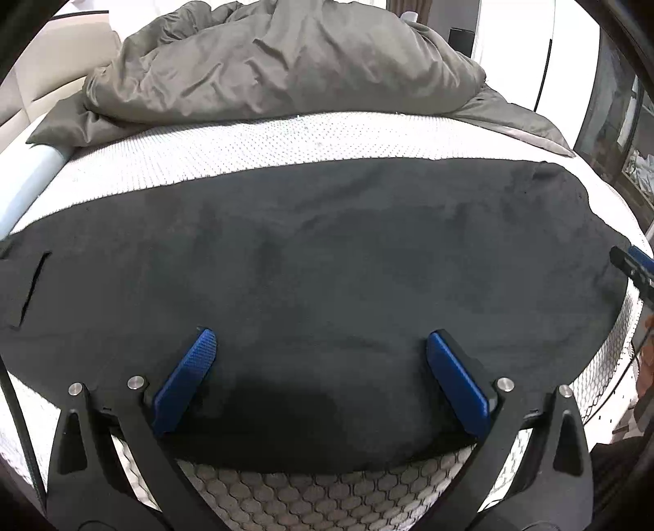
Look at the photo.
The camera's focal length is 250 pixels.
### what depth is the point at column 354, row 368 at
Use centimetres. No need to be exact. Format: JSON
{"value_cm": 12}

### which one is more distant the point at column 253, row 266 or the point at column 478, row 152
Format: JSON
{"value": "point at column 478, row 152"}

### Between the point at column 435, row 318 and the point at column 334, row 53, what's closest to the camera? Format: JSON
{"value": "point at column 435, row 318"}

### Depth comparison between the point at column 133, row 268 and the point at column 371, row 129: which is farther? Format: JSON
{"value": "point at column 371, row 129"}

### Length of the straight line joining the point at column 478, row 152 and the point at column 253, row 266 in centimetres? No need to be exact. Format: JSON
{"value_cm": 48}

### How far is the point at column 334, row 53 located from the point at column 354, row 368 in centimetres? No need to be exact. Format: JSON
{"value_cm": 54}

